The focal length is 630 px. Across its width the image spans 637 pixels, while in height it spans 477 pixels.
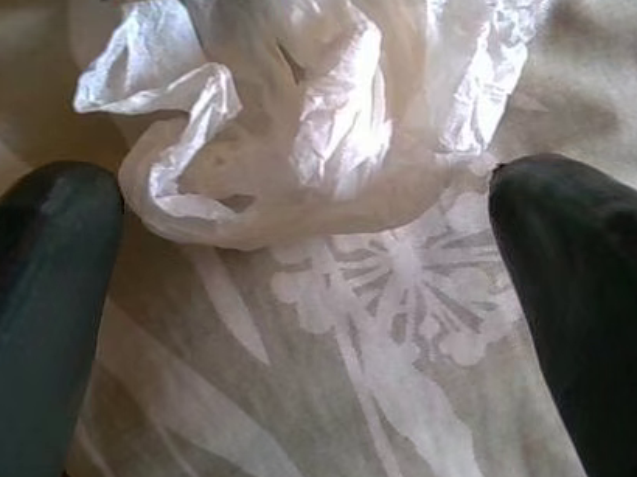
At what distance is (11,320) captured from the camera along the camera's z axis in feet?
0.20

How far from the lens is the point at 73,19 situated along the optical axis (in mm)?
99

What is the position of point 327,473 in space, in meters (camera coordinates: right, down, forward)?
(0.002, 0.057, 0.152)

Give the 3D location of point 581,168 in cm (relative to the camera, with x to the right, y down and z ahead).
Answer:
(3.8, -1.0, 9.0)

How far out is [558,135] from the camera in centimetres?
13.1

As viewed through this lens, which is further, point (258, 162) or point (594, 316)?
point (258, 162)

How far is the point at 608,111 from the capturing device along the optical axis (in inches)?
5.11

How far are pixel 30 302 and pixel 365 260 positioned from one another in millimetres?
82

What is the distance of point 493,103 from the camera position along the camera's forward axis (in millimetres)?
104

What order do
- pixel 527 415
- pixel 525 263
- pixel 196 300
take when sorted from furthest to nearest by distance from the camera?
pixel 527 415 → pixel 196 300 → pixel 525 263

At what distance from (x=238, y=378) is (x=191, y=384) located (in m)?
0.01

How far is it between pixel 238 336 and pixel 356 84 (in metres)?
0.06

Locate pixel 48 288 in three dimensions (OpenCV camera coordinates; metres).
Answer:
(-0.030, 0.006, 0.067)

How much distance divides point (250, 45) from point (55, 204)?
4.4cm

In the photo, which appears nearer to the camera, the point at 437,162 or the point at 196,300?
the point at 437,162

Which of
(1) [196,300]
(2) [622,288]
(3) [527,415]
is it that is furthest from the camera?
(3) [527,415]

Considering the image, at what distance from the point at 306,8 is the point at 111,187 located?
0.140 ft

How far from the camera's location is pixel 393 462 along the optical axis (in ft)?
0.50

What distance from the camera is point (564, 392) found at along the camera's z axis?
0.269 feet

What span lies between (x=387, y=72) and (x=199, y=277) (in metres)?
0.06

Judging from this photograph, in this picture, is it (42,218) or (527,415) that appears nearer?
(42,218)

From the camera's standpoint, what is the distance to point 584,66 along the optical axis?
0.419 ft

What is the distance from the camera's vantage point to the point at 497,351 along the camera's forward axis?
14.8cm
